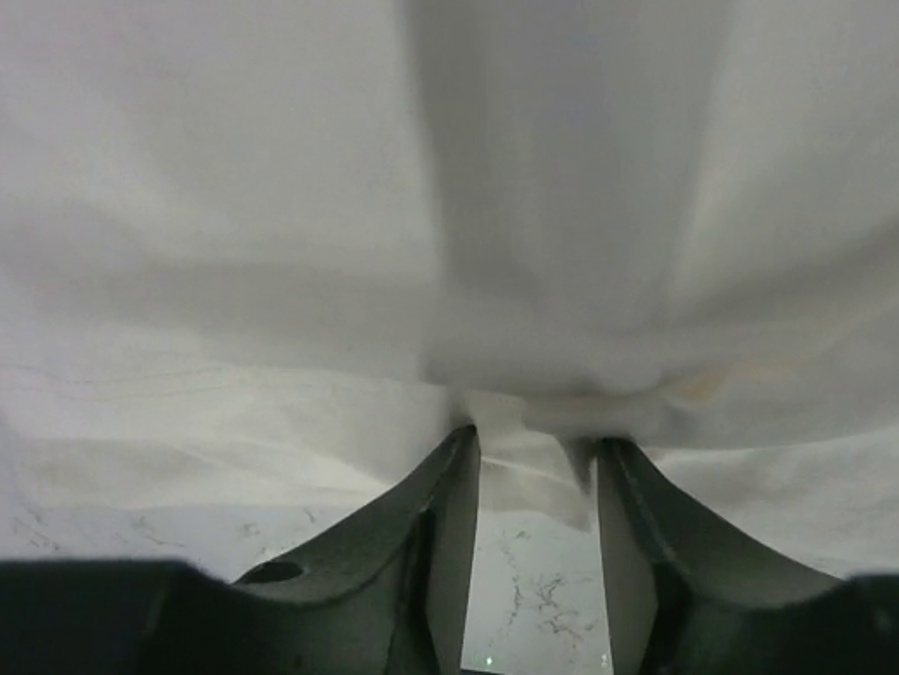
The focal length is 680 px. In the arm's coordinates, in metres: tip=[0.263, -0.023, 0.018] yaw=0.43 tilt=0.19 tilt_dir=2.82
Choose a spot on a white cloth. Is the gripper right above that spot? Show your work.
White cloth: pixel (730, 201)
Where the gripper would land: (536, 429)
Gap right in the picture ≈ 0.031 m
Gap up in the picture ≈ 0.058 m
Picture right, in the arm's axes = (cos(yaw), sin(yaw)) = (cos(0.43), sin(0.43)) = (0.909, 0.417)
Picture up, in the arm's axes = (-sin(yaw), cos(yaw)) = (-0.417, 0.909)
Move = gap right × picture right + gap up × picture up = 0.031 × (0.909, 0.417) + 0.058 × (-0.417, 0.909) = (0.004, 0.066) m
Goal = tip + move = (0.263, -0.023) + (0.004, 0.066) = (0.267, 0.043) m
Distance to move = √(0.004² + 0.066²) = 0.066 m
Lined up (within 0.02 m)? 0.066 ≥ 0.02, so no
